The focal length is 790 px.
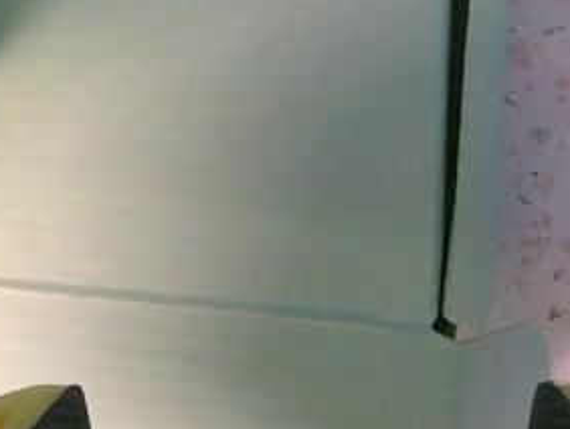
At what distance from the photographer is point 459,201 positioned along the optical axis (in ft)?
0.357

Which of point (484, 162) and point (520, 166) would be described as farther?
point (520, 166)

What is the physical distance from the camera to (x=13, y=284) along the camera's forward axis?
0.126m

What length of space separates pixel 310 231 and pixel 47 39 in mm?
53

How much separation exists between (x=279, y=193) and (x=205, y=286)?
0.058 ft

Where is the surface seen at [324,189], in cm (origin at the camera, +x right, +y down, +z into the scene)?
(0.6, -0.4, 11.2)

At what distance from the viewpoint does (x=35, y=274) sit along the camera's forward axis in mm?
125

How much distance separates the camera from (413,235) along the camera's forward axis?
109 mm

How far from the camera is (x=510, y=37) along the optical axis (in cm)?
14.6

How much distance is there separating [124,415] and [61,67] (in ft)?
0.178

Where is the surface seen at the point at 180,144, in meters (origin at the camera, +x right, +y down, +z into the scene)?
(-0.016, -0.011, 0.118)

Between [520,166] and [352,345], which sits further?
[520,166]

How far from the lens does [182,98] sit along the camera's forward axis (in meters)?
0.118

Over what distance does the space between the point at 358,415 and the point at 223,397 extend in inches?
0.78

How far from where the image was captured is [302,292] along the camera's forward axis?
0.114 metres

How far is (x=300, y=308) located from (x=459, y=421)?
1.04 inches

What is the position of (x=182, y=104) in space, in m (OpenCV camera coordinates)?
(-0.015, -0.017, 0.118)

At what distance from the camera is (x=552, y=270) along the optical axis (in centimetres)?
14.8

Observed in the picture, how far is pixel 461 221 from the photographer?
4.29 inches

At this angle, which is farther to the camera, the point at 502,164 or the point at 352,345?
the point at 502,164

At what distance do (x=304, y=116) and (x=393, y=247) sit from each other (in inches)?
0.88
